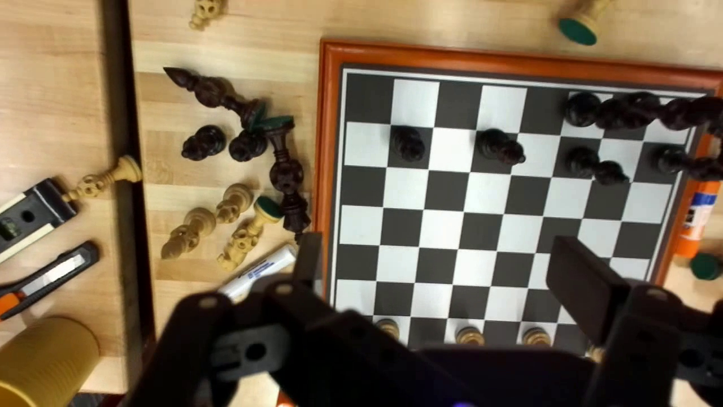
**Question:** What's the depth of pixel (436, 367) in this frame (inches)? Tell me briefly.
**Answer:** In camera coordinates, pixel (436, 367) has a depth of 3.0 in.

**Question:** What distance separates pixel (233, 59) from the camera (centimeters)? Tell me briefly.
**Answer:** The distance from the camera to pixel (233, 59) is 36.8 cm.

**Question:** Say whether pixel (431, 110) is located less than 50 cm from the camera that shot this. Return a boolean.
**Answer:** True

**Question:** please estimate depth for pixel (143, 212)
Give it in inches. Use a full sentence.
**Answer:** In this image, the depth of pixel (143, 212) is roughly 17.4 in.

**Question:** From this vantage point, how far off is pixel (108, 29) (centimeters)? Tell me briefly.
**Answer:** The depth of pixel (108, 29) is 36.7 cm.

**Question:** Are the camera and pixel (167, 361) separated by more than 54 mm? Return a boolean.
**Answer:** True

